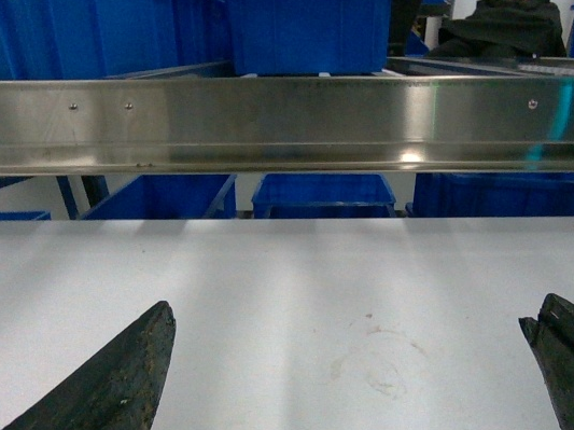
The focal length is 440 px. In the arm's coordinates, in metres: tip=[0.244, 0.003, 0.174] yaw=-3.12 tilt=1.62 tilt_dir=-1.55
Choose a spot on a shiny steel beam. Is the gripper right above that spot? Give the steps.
Shiny steel beam: pixel (309, 123)
Going straight down, the gripper lands: below the picture
Offset right in the picture ≈ -0.016 m
Offset up in the picture ≈ 0.365 m
Picture right, in the arm's axes = (cos(yaw), sin(yaw)) = (cos(-3.12), sin(-3.12)) = (-1.000, -0.022)
Picture up, in the arm's axes = (-sin(yaw), cos(yaw)) = (0.022, -1.000)
Move = offset right * picture right + offset up * picture up = -0.016 * (-1.000, -0.022) + 0.365 * (0.022, -1.000) = (0.024, -0.365) m
New position = tip + move = (0.244, 0.003) + (0.024, -0.365) = (0.268, -0.362) m
Distance to move = sqrt(0.024^2 + (-0.365)^2) = 0.366 m
Lined up (within 0.02 m)? 0.366 >= 0.02, so no
